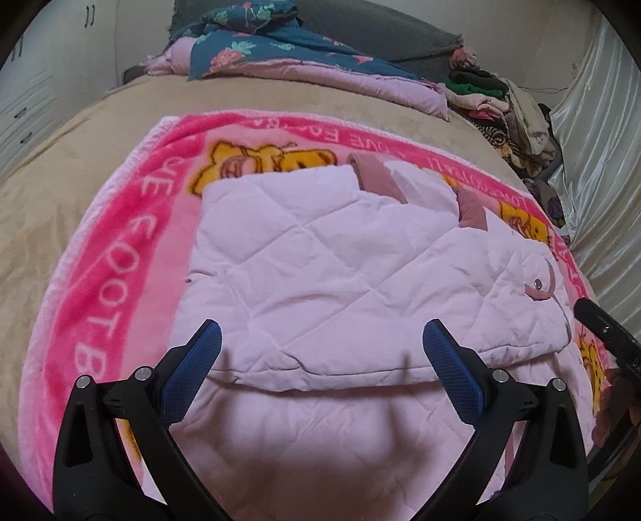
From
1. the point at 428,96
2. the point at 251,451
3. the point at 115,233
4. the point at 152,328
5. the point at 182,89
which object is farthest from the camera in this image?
the point at 428,96

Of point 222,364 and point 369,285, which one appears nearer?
point 222,364

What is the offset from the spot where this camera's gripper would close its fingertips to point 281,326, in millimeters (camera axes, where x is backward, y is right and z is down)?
(-10, -22, 8)

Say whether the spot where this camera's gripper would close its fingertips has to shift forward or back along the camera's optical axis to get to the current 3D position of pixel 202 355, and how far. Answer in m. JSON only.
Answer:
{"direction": "back", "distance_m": 0.042}

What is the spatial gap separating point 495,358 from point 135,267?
13.27 inches

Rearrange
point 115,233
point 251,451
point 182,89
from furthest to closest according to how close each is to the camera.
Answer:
point 182,89 > point 115,233 > point 251,451

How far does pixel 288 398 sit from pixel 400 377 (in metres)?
0.073

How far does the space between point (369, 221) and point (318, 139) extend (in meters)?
0.299

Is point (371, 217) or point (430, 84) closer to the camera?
point (371, 217)

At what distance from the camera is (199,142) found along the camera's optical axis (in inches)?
13.69

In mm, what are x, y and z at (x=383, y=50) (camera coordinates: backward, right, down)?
(-1231, 441, -1411)

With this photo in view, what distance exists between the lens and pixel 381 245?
185mm

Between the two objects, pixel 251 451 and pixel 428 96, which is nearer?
pixel 251 451

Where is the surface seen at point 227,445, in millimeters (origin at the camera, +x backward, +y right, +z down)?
(-110, -57, 118)

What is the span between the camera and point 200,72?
2.456 ft

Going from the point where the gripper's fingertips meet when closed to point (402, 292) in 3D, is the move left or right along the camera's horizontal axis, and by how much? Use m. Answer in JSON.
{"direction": "right", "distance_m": 0.057}

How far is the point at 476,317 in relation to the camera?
6.05 inches

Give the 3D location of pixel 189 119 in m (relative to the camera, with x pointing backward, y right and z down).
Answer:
(-0.392, -0.263, -0.273)

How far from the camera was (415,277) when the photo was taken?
0.559 feet

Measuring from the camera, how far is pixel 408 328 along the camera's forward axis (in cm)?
14.3

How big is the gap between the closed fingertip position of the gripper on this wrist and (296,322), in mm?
19

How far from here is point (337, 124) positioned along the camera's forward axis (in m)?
0.496

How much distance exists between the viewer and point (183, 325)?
0.137 meters

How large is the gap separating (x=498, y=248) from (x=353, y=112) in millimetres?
627

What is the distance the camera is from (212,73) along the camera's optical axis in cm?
76.0

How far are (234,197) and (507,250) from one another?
0.961 feet
